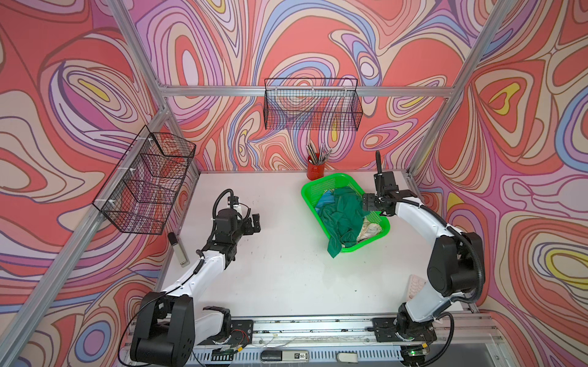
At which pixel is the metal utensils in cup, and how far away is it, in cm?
(317, 159), 118.1 cm
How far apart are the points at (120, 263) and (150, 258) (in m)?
0.147
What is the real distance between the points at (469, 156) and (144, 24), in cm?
125.6
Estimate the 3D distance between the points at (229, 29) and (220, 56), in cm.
9.6
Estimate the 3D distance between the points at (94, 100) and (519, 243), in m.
1.302
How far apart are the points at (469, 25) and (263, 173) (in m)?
1.042
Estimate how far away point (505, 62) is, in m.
0.724
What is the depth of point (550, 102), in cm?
58.7
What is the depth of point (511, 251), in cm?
69.4
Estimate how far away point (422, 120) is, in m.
1.055
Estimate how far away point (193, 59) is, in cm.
85.4
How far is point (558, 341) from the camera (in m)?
0.573
